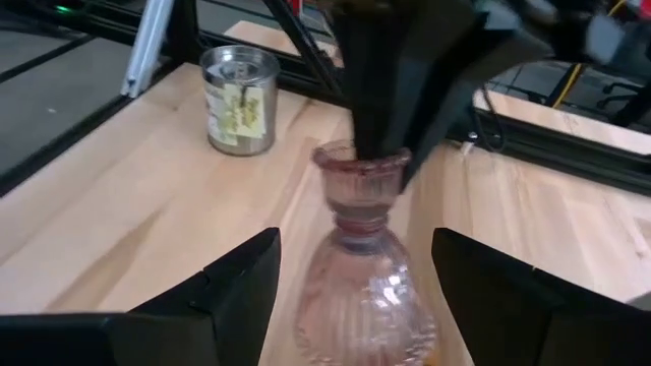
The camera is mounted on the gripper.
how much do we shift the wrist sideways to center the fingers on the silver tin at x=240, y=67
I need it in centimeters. left 9.9 cm
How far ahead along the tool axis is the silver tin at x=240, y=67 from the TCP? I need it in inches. 9.4 in
